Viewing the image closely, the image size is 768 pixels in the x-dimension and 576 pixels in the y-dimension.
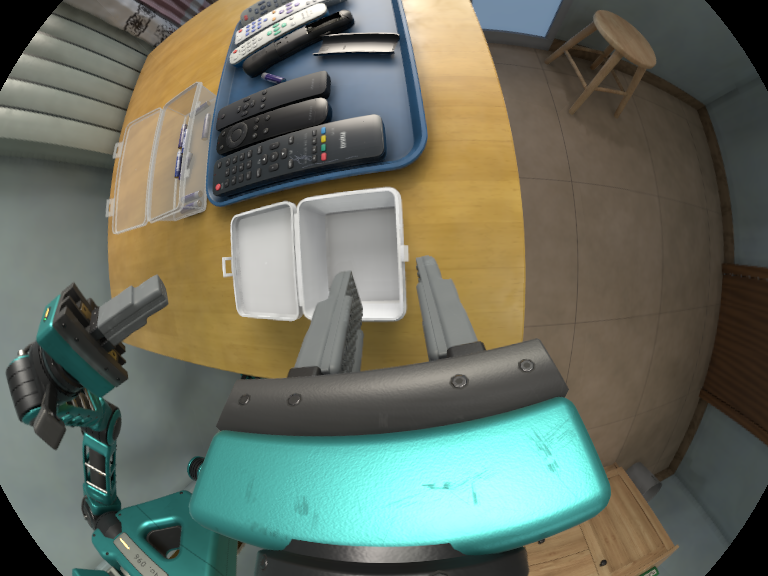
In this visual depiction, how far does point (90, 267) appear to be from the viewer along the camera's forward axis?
36.6 cm

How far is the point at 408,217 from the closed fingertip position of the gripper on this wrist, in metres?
0.11

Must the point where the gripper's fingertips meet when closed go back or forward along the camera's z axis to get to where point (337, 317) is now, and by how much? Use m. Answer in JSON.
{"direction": "back", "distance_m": 0.043}

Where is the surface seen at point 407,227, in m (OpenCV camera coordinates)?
(0.022, -0.058, 0.243)

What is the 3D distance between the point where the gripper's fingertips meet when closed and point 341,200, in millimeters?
98

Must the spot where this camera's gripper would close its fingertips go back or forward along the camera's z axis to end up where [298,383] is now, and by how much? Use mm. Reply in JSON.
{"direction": "back", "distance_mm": 86}

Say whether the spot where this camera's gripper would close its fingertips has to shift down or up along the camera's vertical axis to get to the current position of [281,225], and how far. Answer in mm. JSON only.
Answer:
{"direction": "up", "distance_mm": 55}

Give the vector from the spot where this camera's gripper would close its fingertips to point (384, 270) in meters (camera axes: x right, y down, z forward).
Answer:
(-0.002, -0.015, 0.095)

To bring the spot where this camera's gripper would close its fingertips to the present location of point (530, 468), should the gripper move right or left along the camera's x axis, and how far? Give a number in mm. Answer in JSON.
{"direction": "right", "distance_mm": 25}

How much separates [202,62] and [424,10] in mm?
397

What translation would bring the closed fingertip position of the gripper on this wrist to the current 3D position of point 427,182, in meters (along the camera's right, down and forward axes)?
(0.039, -0.099, 0.080)

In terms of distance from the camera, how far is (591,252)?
84.4 centimetres

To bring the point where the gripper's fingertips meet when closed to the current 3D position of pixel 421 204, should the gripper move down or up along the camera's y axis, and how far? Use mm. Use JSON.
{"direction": "up", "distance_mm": 77}

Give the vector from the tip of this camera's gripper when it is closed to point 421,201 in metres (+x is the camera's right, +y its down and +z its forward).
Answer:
(0.033, -0.080, 0.084)

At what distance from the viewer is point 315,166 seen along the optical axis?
0.23 metres

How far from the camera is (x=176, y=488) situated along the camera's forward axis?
505 mm

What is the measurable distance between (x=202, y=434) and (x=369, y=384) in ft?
3.58

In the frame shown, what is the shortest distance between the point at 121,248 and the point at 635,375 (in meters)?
2.00

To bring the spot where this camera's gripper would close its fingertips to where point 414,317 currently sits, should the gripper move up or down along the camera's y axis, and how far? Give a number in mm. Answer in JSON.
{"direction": "down", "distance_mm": 31}

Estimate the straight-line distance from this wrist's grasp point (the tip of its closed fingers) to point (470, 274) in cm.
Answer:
11.6
